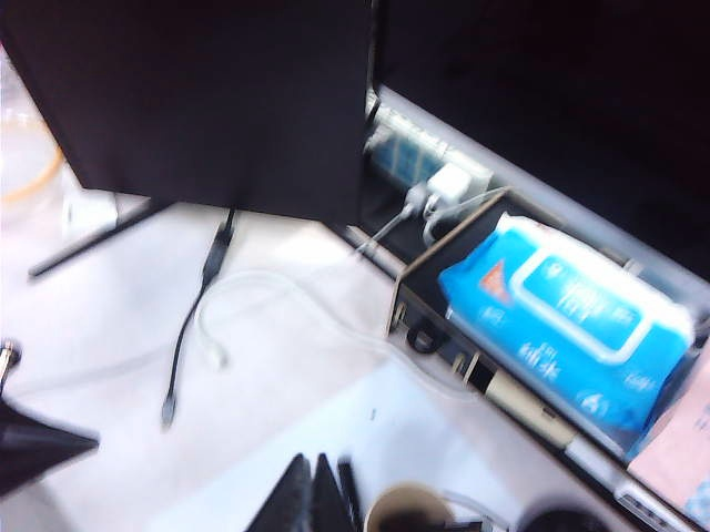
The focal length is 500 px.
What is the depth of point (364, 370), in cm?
58.1
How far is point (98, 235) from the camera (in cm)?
67.6
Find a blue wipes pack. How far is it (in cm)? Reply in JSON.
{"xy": [595, 335], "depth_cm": 43.4}
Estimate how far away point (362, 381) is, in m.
0.57
